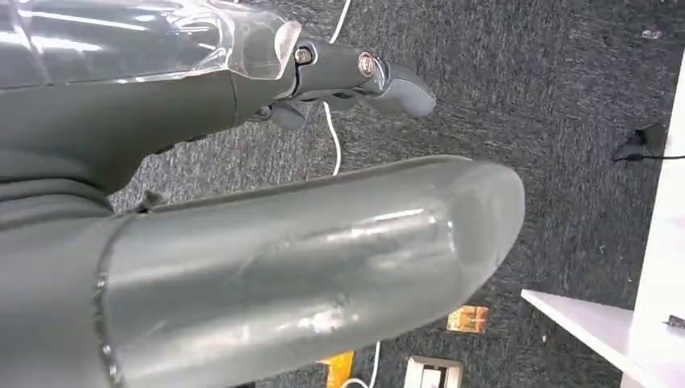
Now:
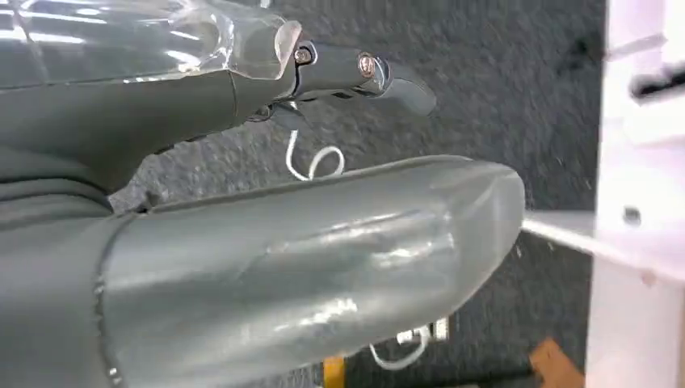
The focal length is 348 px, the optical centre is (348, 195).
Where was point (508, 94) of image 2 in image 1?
[557, 173]
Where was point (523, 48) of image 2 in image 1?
[580, 128]
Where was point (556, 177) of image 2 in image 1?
[596, 266]
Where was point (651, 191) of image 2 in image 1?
out of view
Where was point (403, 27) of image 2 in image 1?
[460, 89]
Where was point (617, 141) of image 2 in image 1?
[668, 240]
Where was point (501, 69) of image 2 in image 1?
[553, 146]
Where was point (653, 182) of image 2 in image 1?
out of view
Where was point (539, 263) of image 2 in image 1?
[564, 354]
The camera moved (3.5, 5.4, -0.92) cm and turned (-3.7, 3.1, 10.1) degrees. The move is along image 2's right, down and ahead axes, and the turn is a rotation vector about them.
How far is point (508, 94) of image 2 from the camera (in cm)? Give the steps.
Same point in image 1: (557, 173)
Lens distortion: small
With the camera's turn undone = (557, 173) rotated by (3.7, -3.1, -10.1) degrees = (525, 117)
Shift in y = 117 - 94 = 23 px
Pixels from centre = 117 - 195 = -78 px
Depth = (focal length * move down - pixels from centre * move ahead) / shift = (348 * 5.4 - (-78) * (-0.92)) / 23 = (1879.2 - 71.76) / 23 = 1807.44 / 23 = 78.6 cm
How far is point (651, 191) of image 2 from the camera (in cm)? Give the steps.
Same point in image 1: out of view, so can't triangulate
Estimated depth: about 68.9 cm
